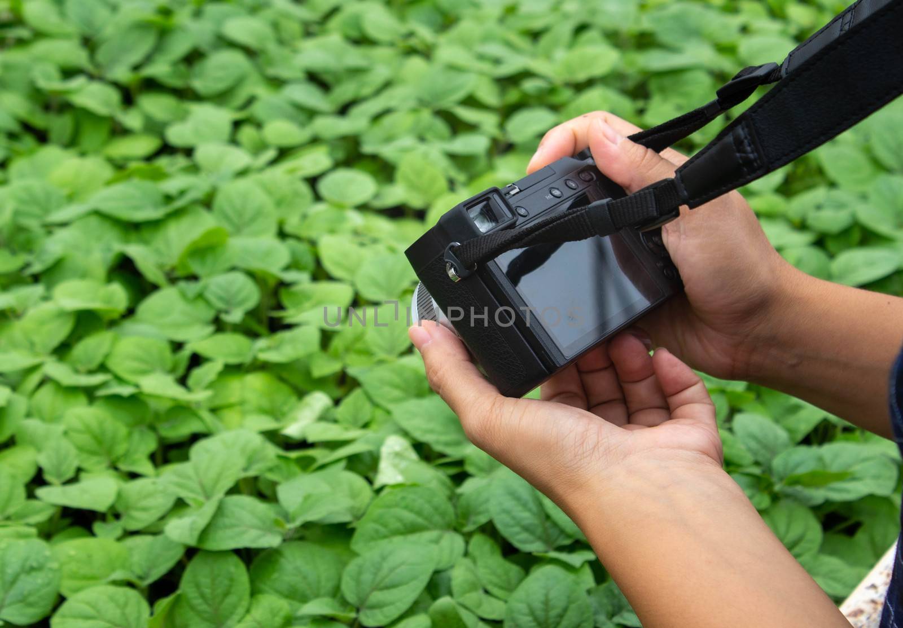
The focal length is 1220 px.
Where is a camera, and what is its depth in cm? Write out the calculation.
Location: (538, 279)
Edge pixels: (413, 308), (663, 249)
Apparent size = sqrt((663 - 413)**2 + (308 - 249)**2) = 257 px
Physical size ~ 9.6 cm
Depth = focal length * physical size / apparent size = 1220 * 9.6 / 257 = 45.6 cm
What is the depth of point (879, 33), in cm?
37.7
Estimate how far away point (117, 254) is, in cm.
66.3
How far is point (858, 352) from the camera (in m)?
0.485
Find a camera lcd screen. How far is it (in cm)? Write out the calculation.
Location: (579, 288)
Edge pixels: (508, 279), (660, 295)
Apparent size = sqrt((660 - 508)**2 + (295 - 279)**2) = 153 px
Physical size ~ 5.7 cm
Depth = focal length * physical size / apparent size = 1220 * 5.7 / 153 = 45.5 cm
